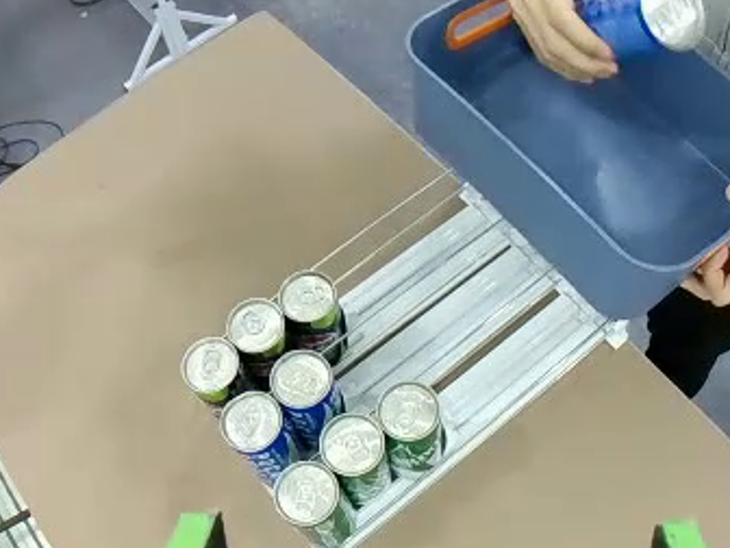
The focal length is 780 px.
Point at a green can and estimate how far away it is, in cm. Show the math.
Pixel: (411, 416)
Edge pixels: (384, 435), (441, 422)
Span in pixels = sqrt((441 - 384)**2 + (435 - 422)**2) = 58 px
True span ~ 4.7 cm
Depth = focal length * true span / span in pixels = 780 * 4.7 / 58 = 63.2 cm
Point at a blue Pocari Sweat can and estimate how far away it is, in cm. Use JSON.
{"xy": [652, 14], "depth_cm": 49.1}
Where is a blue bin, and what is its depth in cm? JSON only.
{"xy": [613, 168], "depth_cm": 66.2}
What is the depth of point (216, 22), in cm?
213.5
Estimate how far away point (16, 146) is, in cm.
205.1
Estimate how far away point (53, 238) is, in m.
0.87
